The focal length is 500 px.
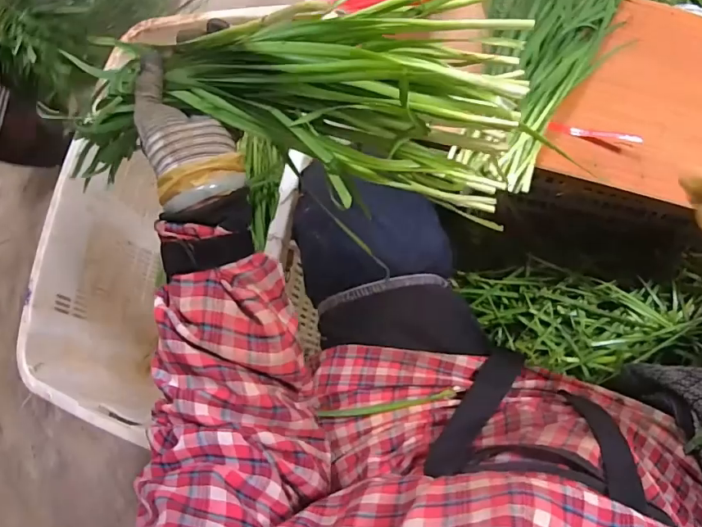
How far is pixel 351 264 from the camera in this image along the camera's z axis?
513 millimetres

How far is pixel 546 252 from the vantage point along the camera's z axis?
0.777 meters

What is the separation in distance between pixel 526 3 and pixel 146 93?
1.853ft

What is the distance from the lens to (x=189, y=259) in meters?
0.320

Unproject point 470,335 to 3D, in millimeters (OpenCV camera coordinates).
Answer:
(113, 70, 471)

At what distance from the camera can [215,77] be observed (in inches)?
12.92

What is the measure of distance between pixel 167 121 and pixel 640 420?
1.526 feet

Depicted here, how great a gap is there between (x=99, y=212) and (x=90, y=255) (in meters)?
0.079

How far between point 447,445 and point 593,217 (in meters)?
0.514

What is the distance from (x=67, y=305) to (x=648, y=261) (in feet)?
3.119

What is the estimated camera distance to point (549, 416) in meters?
0.363

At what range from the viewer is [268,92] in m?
0.320

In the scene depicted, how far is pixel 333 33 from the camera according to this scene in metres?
0.292

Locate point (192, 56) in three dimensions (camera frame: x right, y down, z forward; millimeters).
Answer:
(-124, -145, 336)

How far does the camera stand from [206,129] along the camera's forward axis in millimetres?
329

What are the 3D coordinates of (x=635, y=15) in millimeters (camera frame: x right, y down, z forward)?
(419, -377, 607)

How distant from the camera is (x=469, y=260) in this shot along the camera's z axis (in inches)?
33.35
